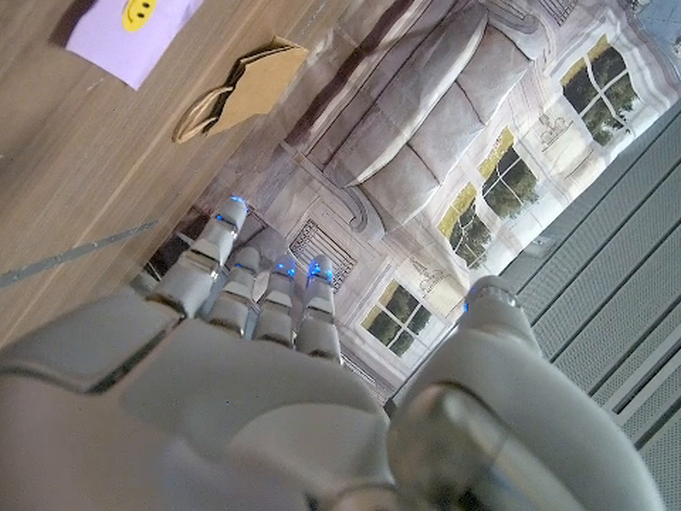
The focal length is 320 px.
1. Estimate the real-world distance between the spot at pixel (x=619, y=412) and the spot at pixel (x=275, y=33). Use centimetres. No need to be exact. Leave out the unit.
159
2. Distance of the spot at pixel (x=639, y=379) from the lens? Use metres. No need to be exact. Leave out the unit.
1.30
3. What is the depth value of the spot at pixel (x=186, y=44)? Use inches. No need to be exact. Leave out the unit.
9
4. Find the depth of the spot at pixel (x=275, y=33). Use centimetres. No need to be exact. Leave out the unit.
41
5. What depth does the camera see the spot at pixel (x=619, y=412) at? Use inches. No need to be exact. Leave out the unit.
50
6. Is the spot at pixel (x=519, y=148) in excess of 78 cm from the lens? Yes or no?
yes
